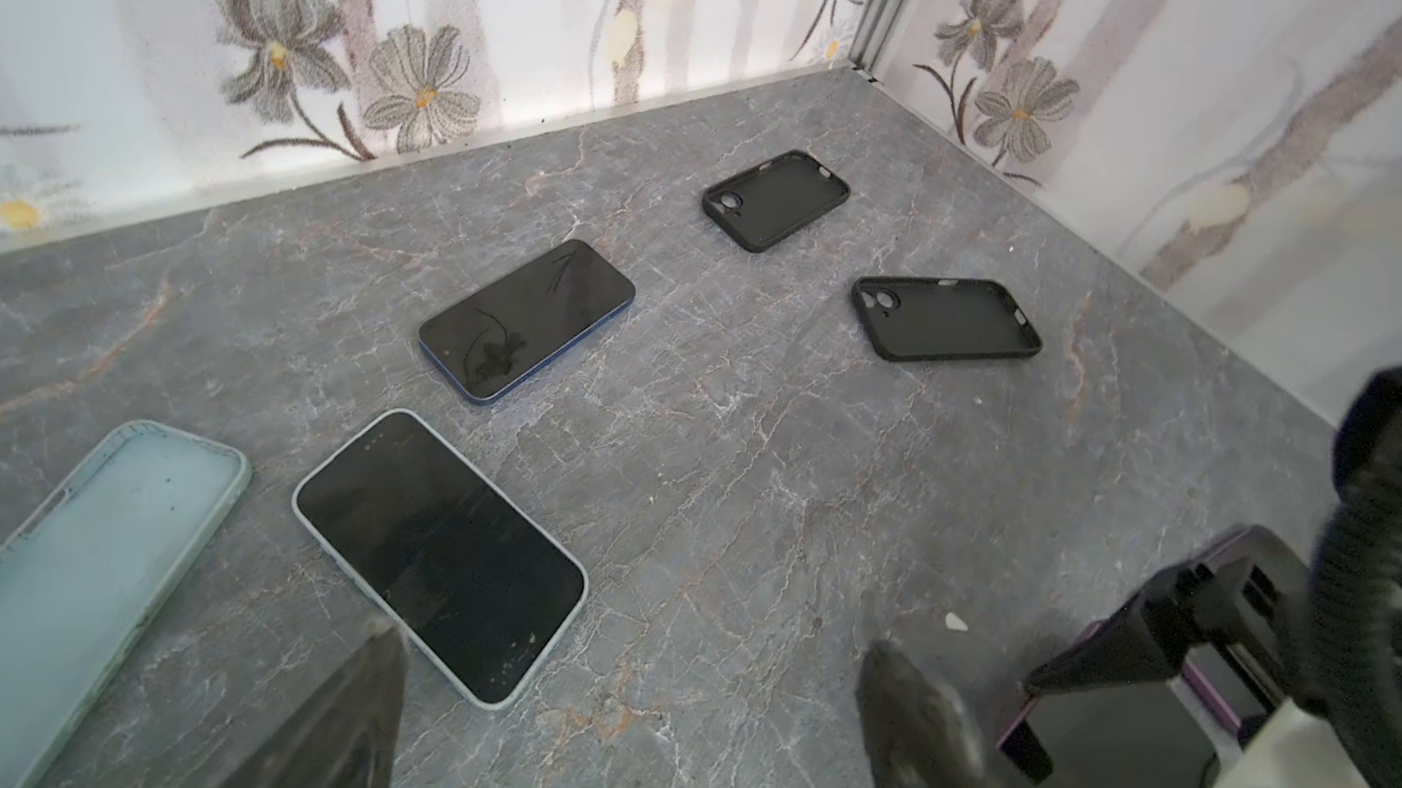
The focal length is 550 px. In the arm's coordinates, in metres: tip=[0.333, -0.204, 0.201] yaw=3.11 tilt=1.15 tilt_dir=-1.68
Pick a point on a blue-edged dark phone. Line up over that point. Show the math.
Blue-edged dark phone: pixel (524, 319)
Where the gripper would land: (559, 763)
Error right in the image ≈ -0.040 m
Error up in the image ≈ 0.230 m
Image right, in the arm's axes = (cos(yaw), sin(yaw)) = (cos(3.11), sin(3.11)) = (-1.000, 0.032)
Image up, in the arm's axes = (-sin(yaw), cos(yaw)) = (-0.032, -1.000)
Move = error right × image right + error up × image up = -0.040 × (-1.000, 0.032) + 0.230 × (-0.032, -1.000) = (0.033, -0.231) m
New position = tip + move = (0.333, -0.204) + (0.033, -0.231) = (0.366, -0.435) m
Distance to move = √(0.033² + (-0.231)²) = 0.233 m
Lined up before moving (within 0.02 m)? 0.233 ≥ 0.02, so no
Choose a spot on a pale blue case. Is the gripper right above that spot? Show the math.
Pale blue case: pixel (48, 616)
Where the gripper would land: (559, 763)
Error right in the image ≈ -0.231 m
Error up in the image ≈ 0.050 m
Image right, in the arm's axes = (cos(yaw), sin(yaw)) = (cos(3.11), sin(3.11)) = (-1.000, 0.032)
Image up, in the arm's axes = (-sin(yaw), cos(yaw)) = (-0.032, -1.000)
Move = error right × image right + error up × image up = -0.231 × (-1.000, 0.032) + 0.050 × (-0.032, -1.000) = (0.229, -0.057) m
New position = tip + move = (0.333, -0.204) + (0.229, -0.057) = (0.562, -0.261) m
Distance to move = √(0.229² + (-0.057)²) = 0.236 m
Lined up (within 0.02 m)? 0.236 ≥ 0.02, so no
